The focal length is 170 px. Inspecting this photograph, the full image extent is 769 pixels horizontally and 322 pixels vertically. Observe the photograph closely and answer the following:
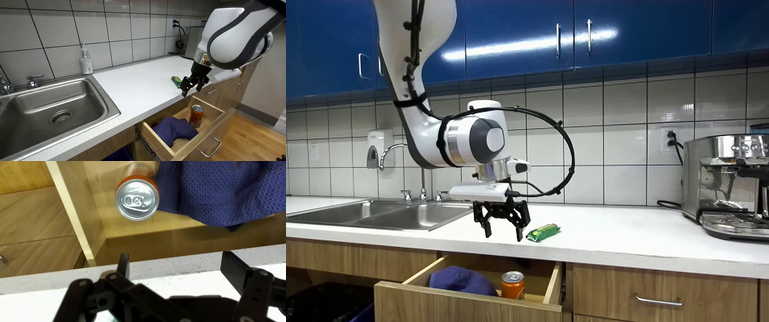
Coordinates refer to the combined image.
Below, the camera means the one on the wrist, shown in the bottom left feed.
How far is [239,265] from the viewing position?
0.131 m

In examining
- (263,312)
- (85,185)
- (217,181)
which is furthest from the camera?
(85,185)

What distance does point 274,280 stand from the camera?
0.374 feet

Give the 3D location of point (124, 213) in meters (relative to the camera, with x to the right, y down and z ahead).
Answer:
(-0.024, -0.038, 0.231)

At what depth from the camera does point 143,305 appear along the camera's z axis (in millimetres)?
84

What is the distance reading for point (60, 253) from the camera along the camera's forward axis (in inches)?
14.22

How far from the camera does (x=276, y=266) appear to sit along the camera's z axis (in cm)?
21.6

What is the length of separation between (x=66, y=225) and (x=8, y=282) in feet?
0.774

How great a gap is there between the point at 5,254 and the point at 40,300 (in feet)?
0.746

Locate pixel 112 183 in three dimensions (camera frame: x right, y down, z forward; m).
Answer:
(-0.056, -0.104, 0.310)

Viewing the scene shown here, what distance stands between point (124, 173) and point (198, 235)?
189 mm

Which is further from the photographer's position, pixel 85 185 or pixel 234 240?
pixel 234 240

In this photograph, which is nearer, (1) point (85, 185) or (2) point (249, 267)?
(2) point (249, 267)

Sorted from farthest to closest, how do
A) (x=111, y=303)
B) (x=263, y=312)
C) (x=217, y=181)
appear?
1. (x=217, y=181)
2. (x=111, y=303)
3. (x=263, y=312)

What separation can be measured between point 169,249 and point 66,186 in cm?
21.6

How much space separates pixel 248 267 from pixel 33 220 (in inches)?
23.65

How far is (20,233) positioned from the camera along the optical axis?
0.475 meters

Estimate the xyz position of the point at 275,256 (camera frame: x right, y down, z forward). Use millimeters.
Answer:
(174, 20, 226)

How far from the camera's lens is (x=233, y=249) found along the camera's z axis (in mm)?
329

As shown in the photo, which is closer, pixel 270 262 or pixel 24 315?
pixel 270 262

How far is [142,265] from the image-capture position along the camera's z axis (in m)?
0.250

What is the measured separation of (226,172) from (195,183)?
0.042m

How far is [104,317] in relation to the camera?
253 millimetres
